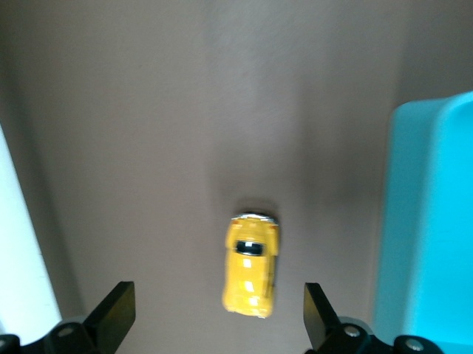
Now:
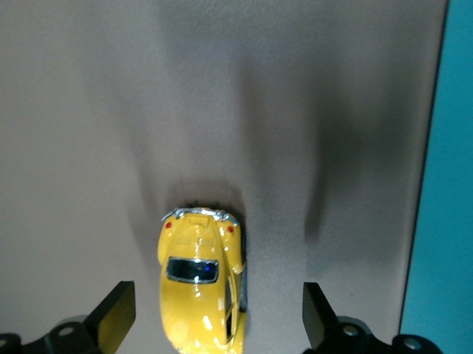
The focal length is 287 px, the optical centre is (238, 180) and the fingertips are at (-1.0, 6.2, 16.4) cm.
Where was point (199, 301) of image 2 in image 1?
[252, 266]
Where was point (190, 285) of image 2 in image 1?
[248, 256]
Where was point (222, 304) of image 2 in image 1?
[265, 271]
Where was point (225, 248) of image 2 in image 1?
[269, 237]
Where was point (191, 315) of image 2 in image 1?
[247, 275]
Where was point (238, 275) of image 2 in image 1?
[275, 256]
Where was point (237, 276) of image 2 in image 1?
[274, 257]
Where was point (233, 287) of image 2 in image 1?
[271, 263]
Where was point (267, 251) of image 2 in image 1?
[291, 245]
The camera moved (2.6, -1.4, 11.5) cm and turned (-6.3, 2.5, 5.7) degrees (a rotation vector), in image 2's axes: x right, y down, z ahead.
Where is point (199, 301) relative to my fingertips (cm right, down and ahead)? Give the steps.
Match in image 1: (252, 266)
Lens distortion: small
Corrected for the turn = (252, 266) rotated by (6.3, -2.5, -5.7) degrees = (246, 231)
Parallax in y = 231 - 301 = -70 px
Pixels from centre = 231 - 180 = 51 px
Depth = (focal length × move down - pixels from centre × move ahead) / parallax = (287 × (-1.4) - 51 × 11.5) / (-70) = (-401.8 - 586.5) / (-70) = -988.3 / (-70) = 14.1 cm
Right of the camera = (x - centre x) × depth / focal length = (199 - 238) × 14.1 / 287 = -1.9 cm
Down from the camera = (y - centre y) × depth / focal length = (301 - 180) × 14.1 / 287 = 5.9 cm
From the fingertips = (right, down, depth) - fingertips = (-1.9, 5.9, 14.1) - (-1.0, 6.2, 16.4) = (-0.9, -0.3, -2.3) cm
Between the fingers? yes
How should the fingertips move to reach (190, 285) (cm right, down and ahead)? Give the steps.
Match in image 1: (248, 256)
Lens distortion: small
Corrected for the turn = (248, 256) rotated by (6.3, -2.5, -5.7) degrees = (241, 222)
Parallax in y = 222 - 285 = -63 px
Pixels from centre = 222 - 180 = 42 px
Depth = (focal length × move down - pixels from centre × move ahead) / parallax = (287 × (-1.4) - 42 × 11.5) / (-63) = (-401.8 - 483) / (-63) = -884.8 / (-63) = 14.0 cm
Right of the camera = (x - centre x) × depth / focal length = (190 - 238) × 14.0 / 287 = -2.3 cm
Down from the camera = (y - centre y) × depth / focal length = (285 - 180) × 14.0 / 287 = 5.1 cm
From the fingertips = (right, down, depth) - fingertips = (-2.3, 5.1, 14.0) - (-1.0, 6.2, 16.4) = (-1.3, -1.1, -2.4) cm
Between the fingers? maybe
